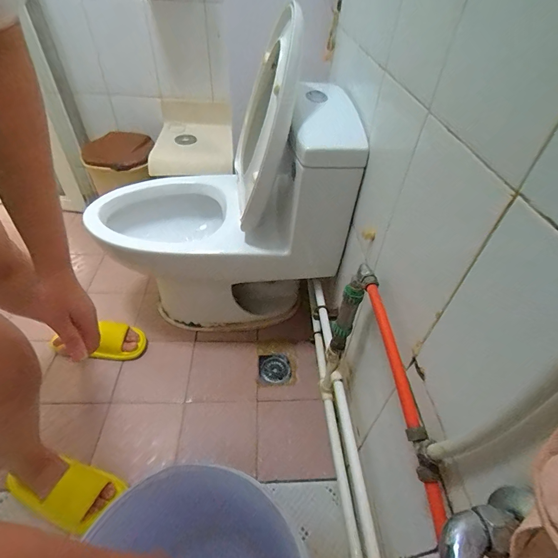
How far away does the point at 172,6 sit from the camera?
124.8cm

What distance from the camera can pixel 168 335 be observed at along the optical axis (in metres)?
1.085

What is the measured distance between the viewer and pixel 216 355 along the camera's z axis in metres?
1.049

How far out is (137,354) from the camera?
39.85 inches

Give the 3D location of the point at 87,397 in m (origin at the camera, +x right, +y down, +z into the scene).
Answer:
(-0.524, 0.324, 0.907)

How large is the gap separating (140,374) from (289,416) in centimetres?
45.6

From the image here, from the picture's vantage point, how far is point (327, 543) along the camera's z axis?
0.723 metres

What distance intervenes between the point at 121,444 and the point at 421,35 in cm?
104.6

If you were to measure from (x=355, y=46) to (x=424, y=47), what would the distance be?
0.384m

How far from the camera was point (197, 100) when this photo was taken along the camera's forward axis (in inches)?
53.94

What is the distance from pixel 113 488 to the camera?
75.6 centimetres

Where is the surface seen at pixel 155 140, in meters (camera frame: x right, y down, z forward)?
(-0.529, -0.597, 1.427)

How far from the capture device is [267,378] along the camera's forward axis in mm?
1010

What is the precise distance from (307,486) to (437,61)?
867mm

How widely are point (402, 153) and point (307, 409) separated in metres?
0.702

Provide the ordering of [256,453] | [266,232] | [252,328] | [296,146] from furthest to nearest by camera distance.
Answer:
[252,328] → [266,232] → [256,453] → [296,146]

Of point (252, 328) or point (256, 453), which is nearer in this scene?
point (256, 453)

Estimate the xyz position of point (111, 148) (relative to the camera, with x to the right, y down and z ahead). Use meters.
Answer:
(-0.713, -0.554, 1.412)

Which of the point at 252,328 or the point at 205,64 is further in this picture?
the point at 205,64

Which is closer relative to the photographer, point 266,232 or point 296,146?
point 296,146

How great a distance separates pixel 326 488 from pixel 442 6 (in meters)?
0.913

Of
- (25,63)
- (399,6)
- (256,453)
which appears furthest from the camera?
(256,453)

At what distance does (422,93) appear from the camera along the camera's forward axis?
0.440m
